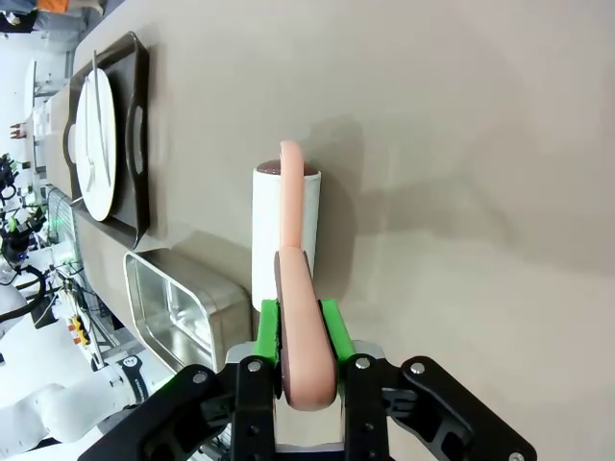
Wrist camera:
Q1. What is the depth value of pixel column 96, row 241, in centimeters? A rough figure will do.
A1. 63 cm

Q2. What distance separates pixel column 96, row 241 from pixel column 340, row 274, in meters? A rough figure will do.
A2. 0.60 m

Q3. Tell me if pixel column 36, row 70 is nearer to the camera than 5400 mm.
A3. yes

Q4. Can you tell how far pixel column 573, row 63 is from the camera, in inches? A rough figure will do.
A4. 5 in

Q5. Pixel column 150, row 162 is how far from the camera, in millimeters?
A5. 404 mm

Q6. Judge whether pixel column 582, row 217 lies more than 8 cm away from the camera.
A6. yes

